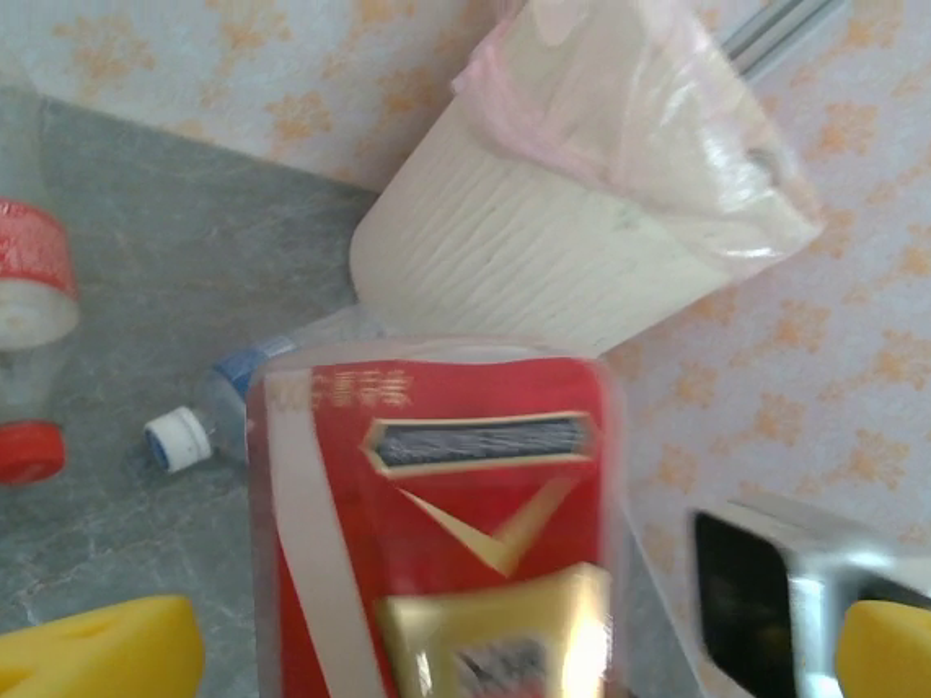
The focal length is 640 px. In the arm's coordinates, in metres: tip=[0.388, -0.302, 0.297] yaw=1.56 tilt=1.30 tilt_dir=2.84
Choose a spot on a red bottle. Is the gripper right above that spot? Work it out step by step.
Red bottle: at (437, 555)
Spot straight below the gripper: (518, 630)
Offset right in the image ≈ -0.016 m
Offset up in the image ≈ 0.006 m
Image right, in the arm's axes = (cos(yaw), sin(yaw)) = (cos(1.56), sin(1.56)) = (0.011, 1.000)
Image up, in the arm's axes = (-sin(yaw), cos(yaw)) = (-1.000, 0.011)
Move = offset right · image right + offset up · image up = -0.016 · (0.011, 1.000) + 0.006 · (-1.000, 0.011) = (-0.006, -0.016) m
Target = tip + move = (0.388, -0.302) + (-0.006, -0.016) = (0.382, -0.318) m
Distance to move = √((-0.006)² + (-0.016)²) = 0.017 m
Lined up (within 0.02 m)? 0.017 < 0.02, so yes
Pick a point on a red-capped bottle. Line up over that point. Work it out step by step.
Red-capped bottle: at (30, 294)
Spot straight below the gripper: (518, 630)
Offset right in the image ≈ -0.095 m
Offset up in the image ≈ 0.191 m
Image right, in the arm's axes = (cos(yaw), sin(yaw)) = (cos(1.56), sin(1.56)) = (0.011, 1.000)
Image up, in the arm's axes = (-sin(yaw), cos(yaw)) = (-1.000, 0.011)
Move = offset right · image right + offset up · image up = -0.095 · (0.011, 1.000) + 0.191 · (-1.000, 0.011) = (-0.192, -0.093) m
Target = tip + move = (0.388, -0.302) + (-0.192, -0.093) = (0.196, -0.395) m
Distance to move = √((-0.192)² + (-0.093)²) = 0.213 m
Lined up before the move (within 0.02 m)? 0.213 ≥ 0.02, so no
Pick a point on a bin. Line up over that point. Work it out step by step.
Bin: at (535, 229)
Spot straight below the gripper: (518, 630)
Offset right in the image ≈ 0.108 m
Offset up in the image ≈ 0.309 m
Image right, in the arm's axes = (cos(yaw), sin(yaw)) = (cos(1.56), sin(1.56)) = (0.011, 1.000)
Image up, in the arm's axes = (-sin(yaw), cos(yaw)) = (-1.000, 0.011)
Move = offset right · image right + offset up · image up = 0.108 · (0.011, 1.000) + 0.309 · (-1.000, 0.011) = (-0.308, 0.111) m
Target = tip + move = (0.388, -0.302) + (-0.308, 0.111) = (0.080, -0.191) m
Distance to move = √((-0.308)² + 0.111²) = 0.327 m
Lined up before the move (within 0.02 m)? 0.327 ≥ 0.02, so no
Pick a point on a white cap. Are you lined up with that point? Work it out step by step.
White cap: at (176, 437)
Spot straight below the gripper: (518, 630)
Offset right in the image ≈ -0.008 m
Offset up in the image ≈ 0.169 m
Image right, in the arm's axes = (cos(yaw), sin(yaw)) = (cos(1.56), sin(1.56)) = (0.011, 1.000)
Image up, in the arm's axes = (-sin(yaw), cos(yaw)) = (-1.000, 0.011)
Move = offset right · image right + offset up · image up = -0.008 · (0.011, 1.000) + 0.169 · (-1.000, 0.011) = (-0.169, -0.006) m
Target = tip + move = (0.388, -0.302) + (-0.169, -0.006) = (0.219, -0.308) m
Distance to move = √((-0.169)² + (-0.006)²) = 0.169 m
Lined up (within 0.02 m)? 0.169 ≥ 0.02, so no
